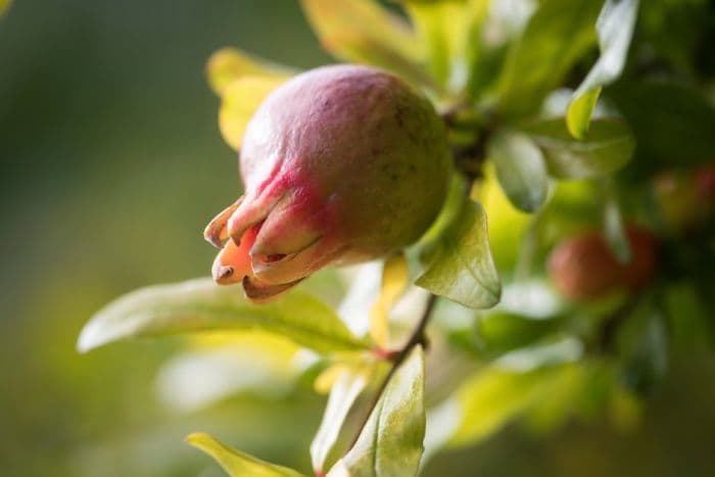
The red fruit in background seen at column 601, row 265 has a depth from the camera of 31 cm.
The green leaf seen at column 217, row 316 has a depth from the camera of 27 cm.
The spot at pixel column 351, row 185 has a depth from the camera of 23 cm.
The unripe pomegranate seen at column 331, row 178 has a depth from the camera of 23 cm.
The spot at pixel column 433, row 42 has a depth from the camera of 30 cm.
